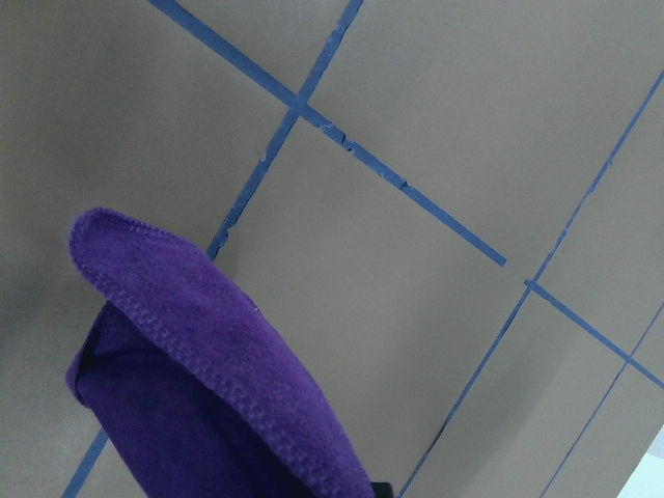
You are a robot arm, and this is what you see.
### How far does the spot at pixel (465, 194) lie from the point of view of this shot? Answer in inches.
18.8 inches.

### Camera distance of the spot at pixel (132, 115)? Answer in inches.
11.6 inches.

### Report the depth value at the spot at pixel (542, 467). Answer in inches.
32.5 inches.

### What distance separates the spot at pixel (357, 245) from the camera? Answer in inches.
16.8 inches.

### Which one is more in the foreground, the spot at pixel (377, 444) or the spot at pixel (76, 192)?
The spot at pixel (76, 192).

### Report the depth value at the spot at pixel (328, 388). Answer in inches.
18.7 inches.

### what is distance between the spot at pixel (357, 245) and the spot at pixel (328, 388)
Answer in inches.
5.9 inches.

